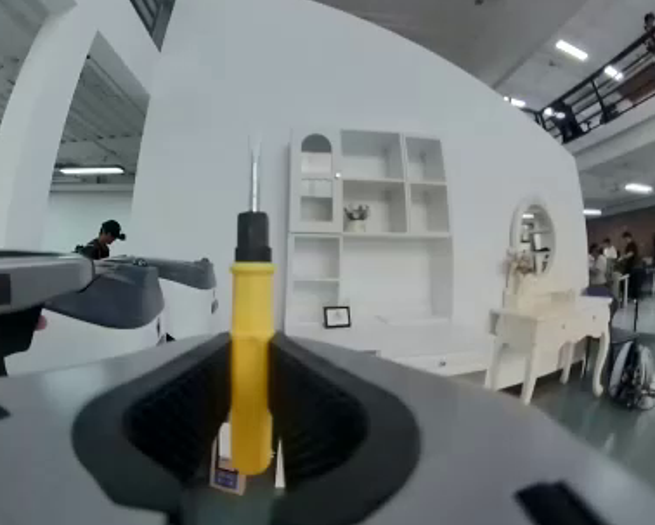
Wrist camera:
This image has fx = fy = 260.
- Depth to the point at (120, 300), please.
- The point at (120, 300) sits about 45.3 cm away.
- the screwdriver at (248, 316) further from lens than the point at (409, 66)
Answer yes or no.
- No.
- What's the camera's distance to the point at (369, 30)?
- Around 177.1 cm.
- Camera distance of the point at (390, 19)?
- Somewhere near 364.2 cm.
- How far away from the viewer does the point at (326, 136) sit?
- I'd say 142.8 cm.
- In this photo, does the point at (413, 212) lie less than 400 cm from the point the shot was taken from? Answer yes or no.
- Yes.
